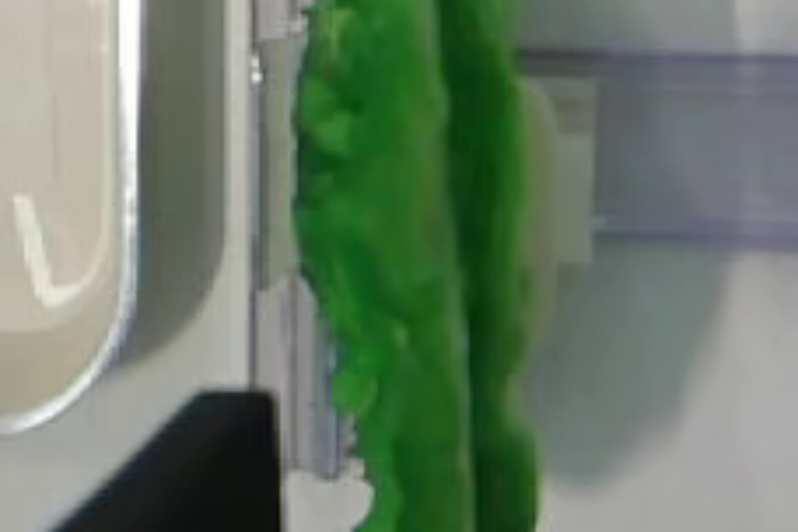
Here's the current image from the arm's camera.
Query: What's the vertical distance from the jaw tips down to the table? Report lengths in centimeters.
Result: approx. 17.4 centimeters
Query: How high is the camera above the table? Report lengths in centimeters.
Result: approx. 29.0 centimeters
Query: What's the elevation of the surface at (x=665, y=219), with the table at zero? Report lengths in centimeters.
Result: approx. 0.0 centimeters
